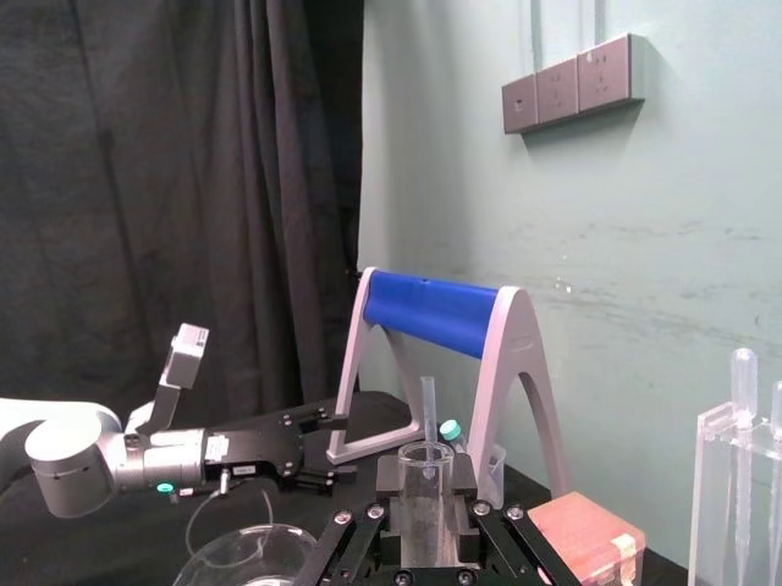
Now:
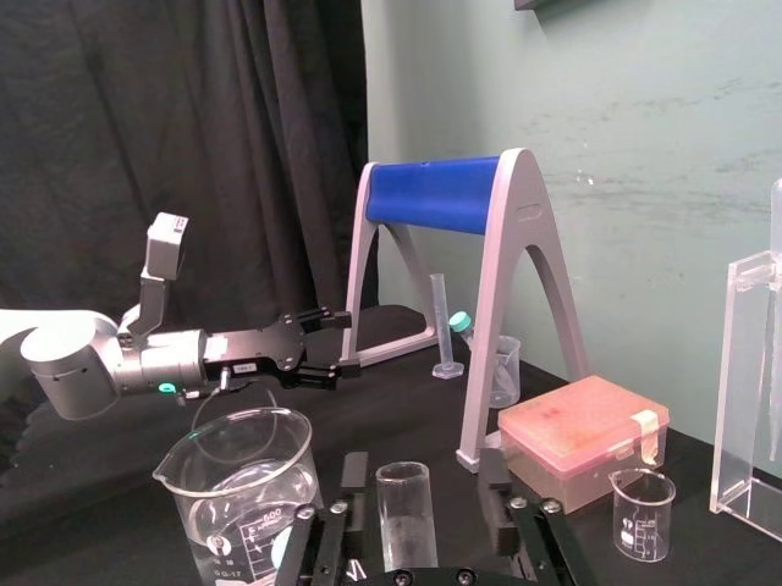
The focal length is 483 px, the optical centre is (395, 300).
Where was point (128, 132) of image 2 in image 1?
[129, 204]
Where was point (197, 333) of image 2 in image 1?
[200, 434]
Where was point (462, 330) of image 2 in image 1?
[452, 438]
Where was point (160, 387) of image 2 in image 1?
[159, 487]
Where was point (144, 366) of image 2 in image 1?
[146, 466]
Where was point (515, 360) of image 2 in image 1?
[500, 468]
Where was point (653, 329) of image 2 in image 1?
[625, 432]
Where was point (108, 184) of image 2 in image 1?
[102, 252]
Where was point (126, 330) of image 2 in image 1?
[134, 431]
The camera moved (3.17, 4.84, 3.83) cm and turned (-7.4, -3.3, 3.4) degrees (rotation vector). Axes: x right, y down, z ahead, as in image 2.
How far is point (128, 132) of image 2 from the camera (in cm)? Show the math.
Match in image 1: (129, 204)
Lens distortion: small
Corrected for the turn = (129, 204) rotated by (7.4, 3.3, -3.4) degrees = (149, 157)
Parallax in y = 157 - 132 = 25 px
Pixels from centre = 157 - 300 = -143 px
Depth = (focal length * move down - pixels from centre * move ahead) / parallax = (483 * 4.84 - (-143) * 3.83) / 25 = (2337.72 - (-547.69)) / 25 = 2885.41 / 25 = 115.4 cm
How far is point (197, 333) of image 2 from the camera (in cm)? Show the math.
Match in image 1: (200, 434)
Lens distortion: small
Corrected for the turn = (200, 434) rotated by (7.4, 3.3, -3.4) degrees = (243, 377)
Parallax in x = 243 - 197 = 46 px
Pixels from centre = 243 - 395 = -152 px
Depth = (focal length * move right - pixels from centre * move ahead) / parallax = (483 * 3.17 - (-152) * 3.83) / 46 = (1531.11 - (-582.16)) / 46 = 2113.27 / 46 = 45.9 cm
